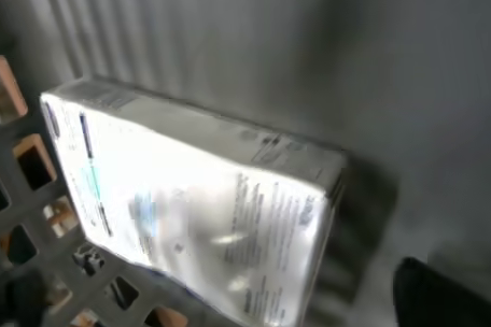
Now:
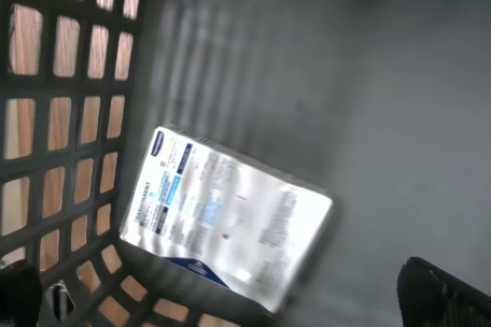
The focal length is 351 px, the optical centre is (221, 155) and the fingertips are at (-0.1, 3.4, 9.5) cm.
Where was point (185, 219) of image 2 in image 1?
[125, 222]
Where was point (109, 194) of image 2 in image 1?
[54, 186]
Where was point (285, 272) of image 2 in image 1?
[280, 304]
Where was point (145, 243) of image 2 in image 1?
[108, 246]
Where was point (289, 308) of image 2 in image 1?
out of view
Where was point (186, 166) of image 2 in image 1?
[93, 147]
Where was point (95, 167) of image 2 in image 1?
out of view
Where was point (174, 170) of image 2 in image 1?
[85, 154]
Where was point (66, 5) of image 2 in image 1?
out of view
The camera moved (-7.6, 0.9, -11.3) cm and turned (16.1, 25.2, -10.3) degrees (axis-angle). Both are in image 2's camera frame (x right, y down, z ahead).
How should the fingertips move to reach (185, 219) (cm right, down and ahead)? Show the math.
In image 1: (125, 222)
Lens distortion: small
With the camera's turn undone = (125, 222) rotated by (-16.1, -25.2, 10.3) degrees = (-133, 328)
Parallax in x = -133 - 185 = -318 px
Pixels from centre = -133 - 221 = -354 px
Depth = (focal length * move right - pixels from centre * move ahead) / parallax = (351 * (-7.6) - (-354) * (-11.3)) / (-318) = (-2667.6 - 4000.2) / (-318) = -6667.8 / (-318) = 21.0 cm
Right of the camera = (x - centre x) * depth / focal length = (185 - 221) * 21.0 / 351 = -2.2 cm
Down from the camera = (y - centre y) * depth / focal length = (219 - 155) * 21.0 / 351 = 3.8 cm
Offset = (right, down, depth) - fingertips = (-2.2, 3.8, 21.0) - (-0.1, 3.4, 9.5) = (-2.1, 0.4, 11.5) cm
If I closed now, would that point be between the fingertips? no
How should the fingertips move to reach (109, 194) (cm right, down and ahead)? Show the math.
In image 1: (54, 186)
Lens distortion: small
With the camera's turn undone = (54, 186) rotated by (-16.1, -25.2, 10.3) degrees = (-250, 264)
Parallax in x = -250 - 109 = -359 px
Pixels from centre = -250 - 221 = -471 px
Depth = (focal length * move right - pixels from centre * move ahead) / parallax = (351 * (-7.6) - (-471) * (-11.3)) / (-359) = (-2667.6 - 5322.3) / (-359) = -7989.9 / (-359) = 22.3 cm
Right of the camera = (x - centre x) * depth / focal length = (109 - 221) * 22.3 / 351 = -7.1 cm
Down from the camera = (y - centre y) * depth / focal length = (194 - 155) * 22.3 / 351 = 2.5 cm
Offset = (right, down, depth) - fingertips = (-7.1, 2.5, 22.3) - (-0.1, 3.4, 9.5) = (-7.0, -0.9, 12.8) cm
If I closed now, would that point be between the fingertips? no
